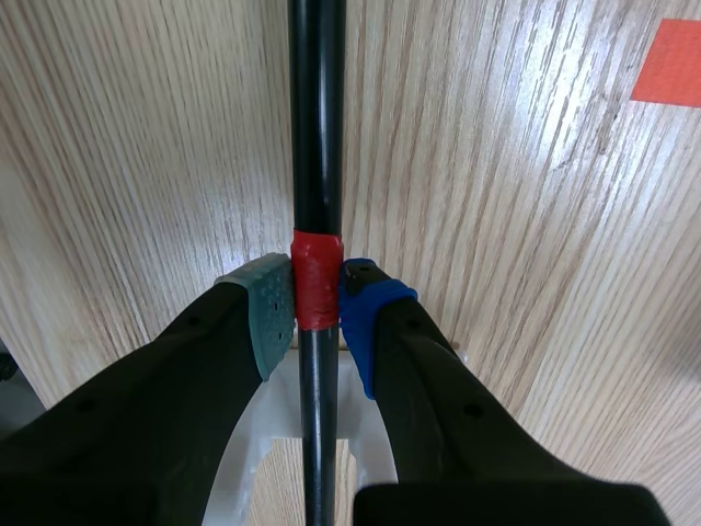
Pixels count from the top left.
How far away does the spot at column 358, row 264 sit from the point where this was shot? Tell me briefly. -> The camera sees the spot at column 358, row 264 at a depth of 4.4 inches.
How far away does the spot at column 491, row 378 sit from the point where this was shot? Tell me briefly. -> The camera sees the spot at column 491, row 378 at a depth of 6.9 inches.
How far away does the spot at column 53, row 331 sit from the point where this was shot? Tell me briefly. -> The camera sees the spot at column 53, row 331 at a depth of 6.3 inches.
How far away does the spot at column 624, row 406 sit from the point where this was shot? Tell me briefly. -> The camera sees the spot at column 624, row 406 at a depth of 7.3 inches.
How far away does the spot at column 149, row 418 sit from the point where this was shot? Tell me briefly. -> The camera sees the spot at column 149, row 418 at a depth of 2.5 inches.
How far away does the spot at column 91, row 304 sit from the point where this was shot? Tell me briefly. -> The camera sees the spot at column 91, row 304 at a depth of 6.0 inches.
